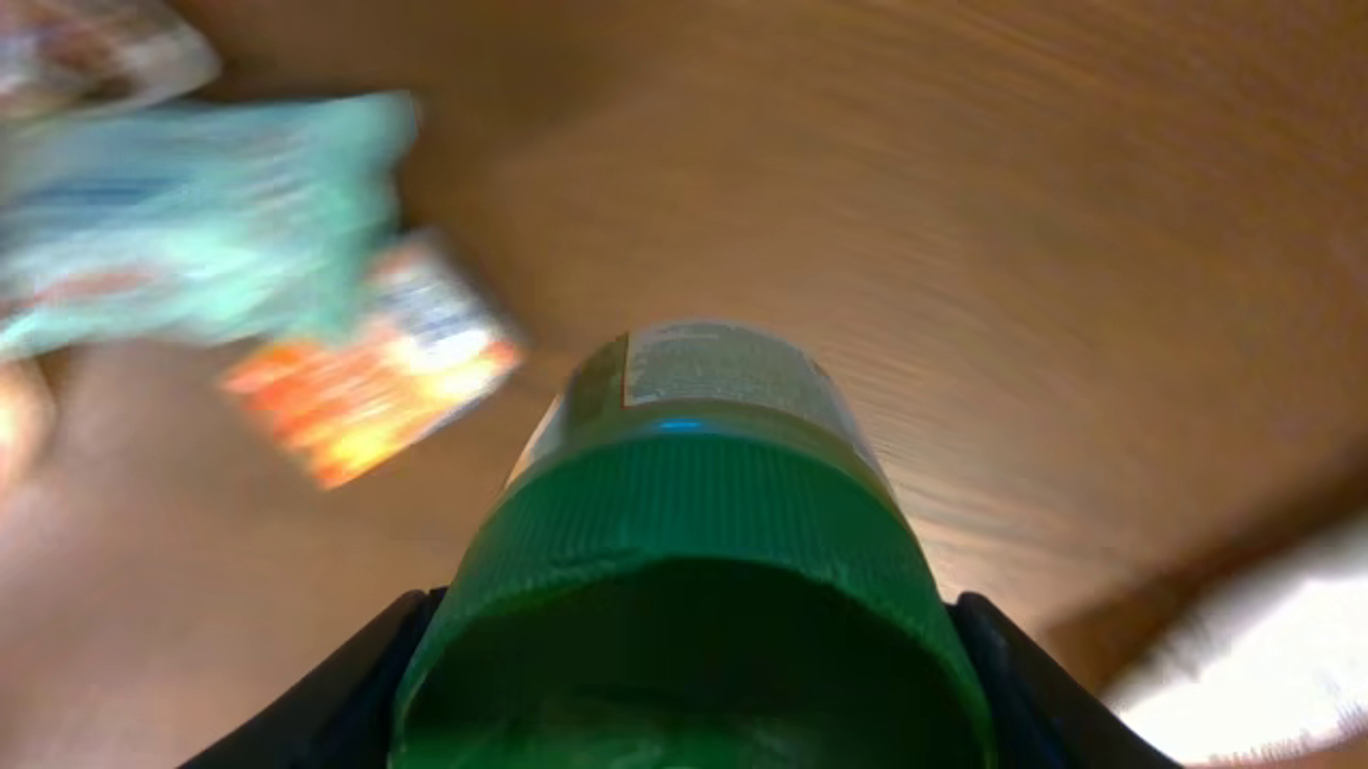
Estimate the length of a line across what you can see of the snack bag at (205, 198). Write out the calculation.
True span ≈ 6.9 cm
Edges: (200, 106), (213, 343)
Span in pixels = √((213 - 200)² + (343 - 106)²) = 237 px
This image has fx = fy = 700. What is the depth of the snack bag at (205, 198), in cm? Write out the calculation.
Depth = focal length × true span / span in pixels = 700 × 6.9 / 237 = 20.4 cm
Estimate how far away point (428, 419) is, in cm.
23.6
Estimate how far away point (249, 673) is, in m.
0.289
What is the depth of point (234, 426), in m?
0.253
